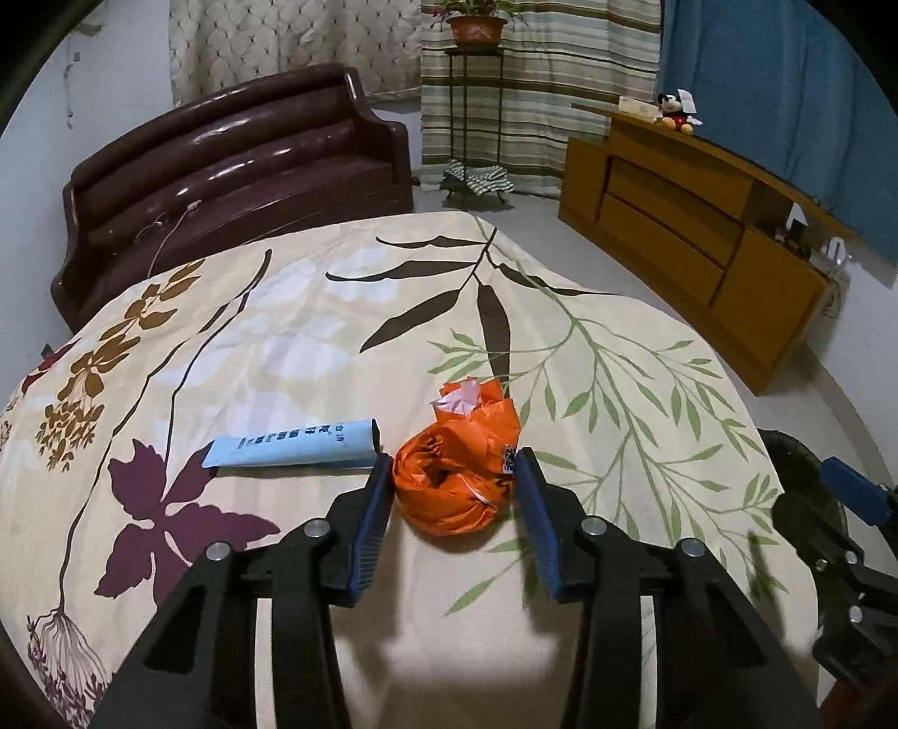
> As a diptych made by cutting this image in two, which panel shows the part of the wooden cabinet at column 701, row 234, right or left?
right
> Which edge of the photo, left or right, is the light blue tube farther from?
right
